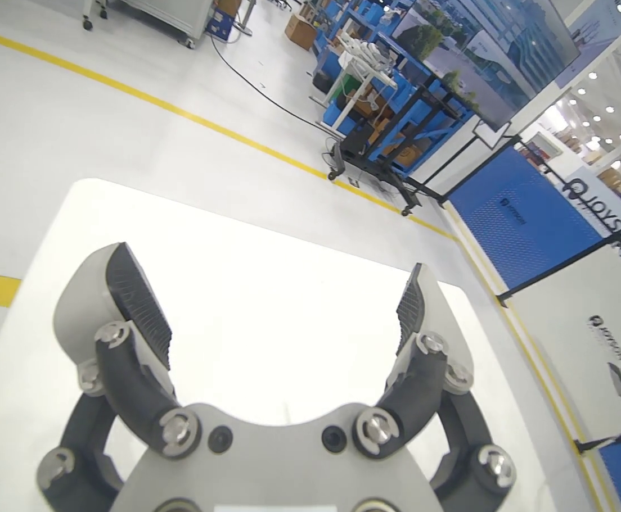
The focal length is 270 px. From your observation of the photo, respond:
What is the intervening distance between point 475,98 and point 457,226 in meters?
1.60

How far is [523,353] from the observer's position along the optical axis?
8.667ft

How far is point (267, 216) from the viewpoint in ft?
5.49

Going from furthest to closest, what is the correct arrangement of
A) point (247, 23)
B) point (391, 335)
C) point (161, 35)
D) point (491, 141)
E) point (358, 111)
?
point (247, 23)
point (358, 111)
point (491, 141)
point (161, 35)
point (391, 335)

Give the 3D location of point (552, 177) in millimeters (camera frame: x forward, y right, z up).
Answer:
(2819, 2477, 797)

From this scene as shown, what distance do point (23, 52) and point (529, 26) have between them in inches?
133.40

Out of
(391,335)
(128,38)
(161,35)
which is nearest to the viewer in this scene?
(391,335)

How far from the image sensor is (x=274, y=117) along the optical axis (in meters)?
2.57

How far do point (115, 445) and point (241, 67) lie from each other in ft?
11.88

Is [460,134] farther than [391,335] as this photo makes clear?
Yes

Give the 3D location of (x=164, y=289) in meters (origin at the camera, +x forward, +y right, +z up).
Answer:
(0.334, -0.191, -0.044)

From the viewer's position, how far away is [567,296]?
2.52 meters

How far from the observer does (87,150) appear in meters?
1.19

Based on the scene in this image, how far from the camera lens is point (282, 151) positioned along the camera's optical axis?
228.3 cm

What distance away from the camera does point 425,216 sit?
316.2cm

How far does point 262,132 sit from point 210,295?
2234 millimetres

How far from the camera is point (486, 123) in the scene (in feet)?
8.13

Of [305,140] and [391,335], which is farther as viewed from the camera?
[305,140]

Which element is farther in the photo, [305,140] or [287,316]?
[305,140]

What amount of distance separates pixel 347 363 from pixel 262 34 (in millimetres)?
5511

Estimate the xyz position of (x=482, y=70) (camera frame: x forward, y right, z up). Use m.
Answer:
(2.128, 1.364, 1.463)

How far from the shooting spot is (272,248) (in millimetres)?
488

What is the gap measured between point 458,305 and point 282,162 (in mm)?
1759
